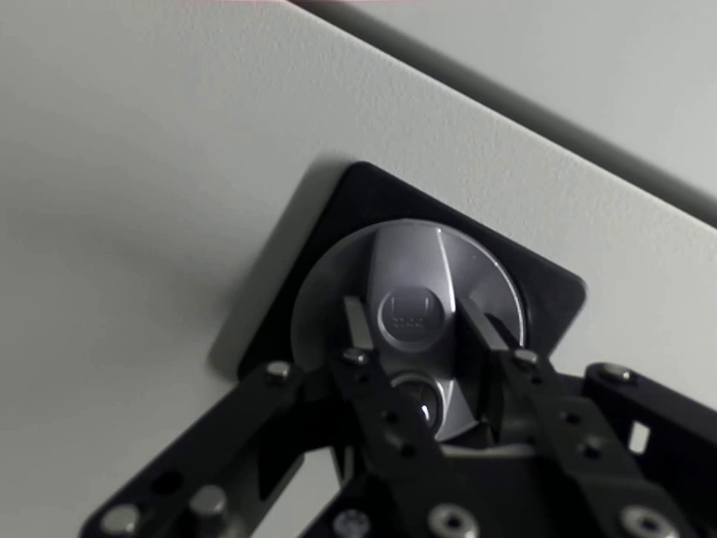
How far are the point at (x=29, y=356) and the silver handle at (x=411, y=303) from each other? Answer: 13.5 cm.
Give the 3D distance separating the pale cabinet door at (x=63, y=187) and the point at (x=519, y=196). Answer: 15.0 cm.
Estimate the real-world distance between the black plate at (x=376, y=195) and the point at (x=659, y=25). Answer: 9.7 cm.
